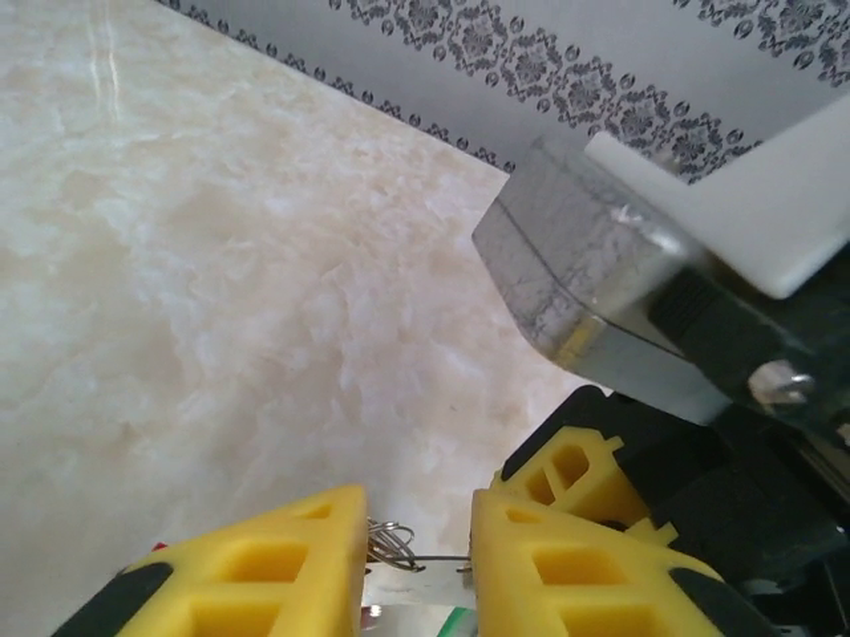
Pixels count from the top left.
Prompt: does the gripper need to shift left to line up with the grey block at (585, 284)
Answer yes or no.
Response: no

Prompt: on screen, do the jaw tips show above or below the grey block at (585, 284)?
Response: below

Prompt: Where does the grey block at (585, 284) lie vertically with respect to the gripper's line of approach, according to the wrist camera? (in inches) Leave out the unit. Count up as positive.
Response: 1.8

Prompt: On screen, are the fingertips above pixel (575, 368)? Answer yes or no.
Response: no

